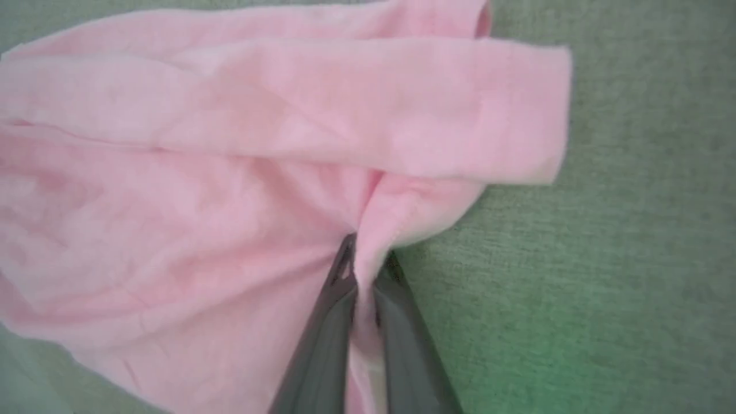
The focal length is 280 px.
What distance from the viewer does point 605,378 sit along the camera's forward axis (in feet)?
0.25

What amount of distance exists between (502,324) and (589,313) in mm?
23

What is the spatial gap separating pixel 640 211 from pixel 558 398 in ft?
0.19

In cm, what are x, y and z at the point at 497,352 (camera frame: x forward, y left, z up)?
(8.5, -4.0, -4.4)

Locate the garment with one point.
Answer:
(230, 144)

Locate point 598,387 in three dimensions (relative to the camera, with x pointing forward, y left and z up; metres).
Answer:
(0.076, -0.066, -0.051)

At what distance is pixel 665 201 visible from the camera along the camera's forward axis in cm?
6.9

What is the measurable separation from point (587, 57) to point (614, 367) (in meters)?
0.09

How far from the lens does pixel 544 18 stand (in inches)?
3.08

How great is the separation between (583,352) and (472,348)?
0.098 ft

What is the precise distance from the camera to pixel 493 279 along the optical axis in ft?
0.28

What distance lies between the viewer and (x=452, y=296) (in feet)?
0.29

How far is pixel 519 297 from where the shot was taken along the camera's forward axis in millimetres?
82

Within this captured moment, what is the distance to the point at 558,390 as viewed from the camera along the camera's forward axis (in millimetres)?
80

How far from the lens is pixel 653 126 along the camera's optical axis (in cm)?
7.1
